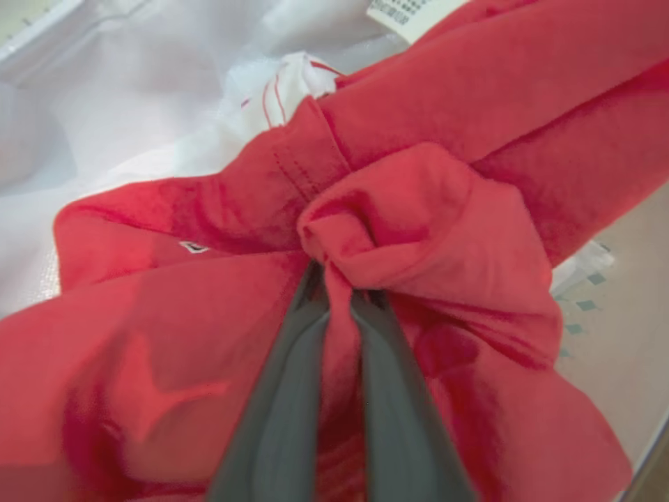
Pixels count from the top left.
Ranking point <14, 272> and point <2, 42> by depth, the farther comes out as point <14, 272>.
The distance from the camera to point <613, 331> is 141 mm.
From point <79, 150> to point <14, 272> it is 51 mm.
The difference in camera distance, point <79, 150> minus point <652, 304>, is -21 mm.
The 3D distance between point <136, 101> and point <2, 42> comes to 45 mm.
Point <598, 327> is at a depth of 147 mm.
